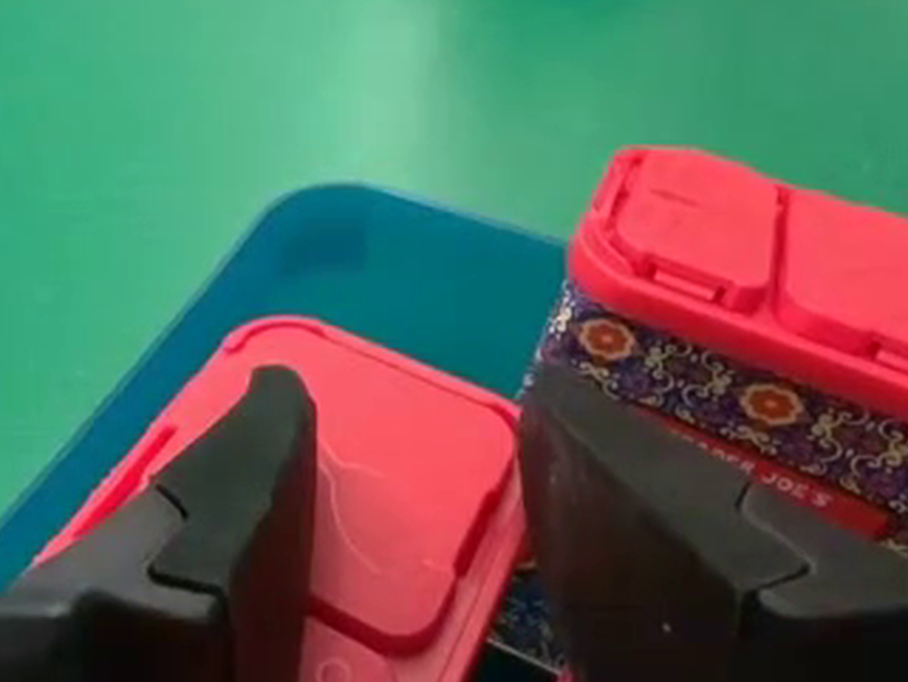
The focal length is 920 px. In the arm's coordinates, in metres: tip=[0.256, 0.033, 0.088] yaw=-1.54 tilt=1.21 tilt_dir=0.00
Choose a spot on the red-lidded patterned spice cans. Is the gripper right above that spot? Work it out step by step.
Red-lidded patterned spice cans: pixel (816, 349)
Spot straight below the gripper: (412, 414)
Offset right in the picture ≈ 0.046 m
Offset up in the picture ≈ 0.002 m
Picture right, in the arm's axes = (cos(yaw), sin(yaw)) = (cos(-1.54), sin(-1.54)) = (0.031, -1.000)
Picture up, in the arm's axes = (-sin(yaw), cos(yaw)) = (1.000, 0.031)
Move = offset right · picture right + offset up · picture up = 0.046 · (0.031, -1.000) + 0.002 · (1.000, 0.031) = (0.003, -0.046) m
New position = tip + move = (0.256, 0.033) + (0.003, -0.046) = (0.259, -0.013) m
Length of the move = √(0.003² + (-0.046)²) = 0.046 m
Lined up (within 0.02 m)? 0.046 ≥ 0.02, so no
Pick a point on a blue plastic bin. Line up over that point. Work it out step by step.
Blue plastic bin: pixel (349, 247)
Spot straight below the gripper: (412, 414)
Offset right in the picture ≈ -0.001 m
Offset up in the picture ≈ 0.107 m
Picture right, in the arm's axes = (cos(yaw), sin(yaw)) = (cos(-1.54), sin(-1.54)) = (0.031, -1.000)
Picture up, in the arm's axes = (-sin(yaw), cos(yaw)) = (1.000, 0.031)
Move = offset right · picture right + offset up · picture up = -0.001 · (0.031, -1.000) + 0.107 · (1.000, 0.031) = (0.107, 0.004) m
New position = tip + move = (0.256, 0.033) + (0.107, 0.004) = (0.363, 0.037) m
Length of the move = √(0.107² + 0.004²) = 0.107 m
Lined up to begin with (within 0.02 m)? 0.107 ≥ 0.02, so no
